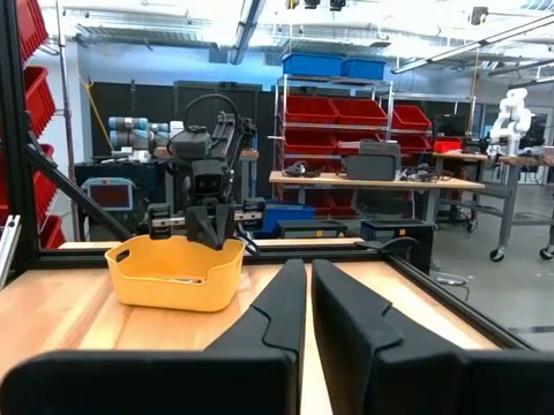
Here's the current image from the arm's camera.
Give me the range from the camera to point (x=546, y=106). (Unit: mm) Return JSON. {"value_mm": 5476}
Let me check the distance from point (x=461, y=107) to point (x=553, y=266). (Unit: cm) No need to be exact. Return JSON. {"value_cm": 241}
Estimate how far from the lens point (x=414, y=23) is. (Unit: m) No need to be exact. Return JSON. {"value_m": 4.62}
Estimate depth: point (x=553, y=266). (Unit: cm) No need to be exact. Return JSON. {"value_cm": 356}
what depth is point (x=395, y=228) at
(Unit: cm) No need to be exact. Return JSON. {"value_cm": 244}
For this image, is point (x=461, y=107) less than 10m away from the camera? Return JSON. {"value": true}
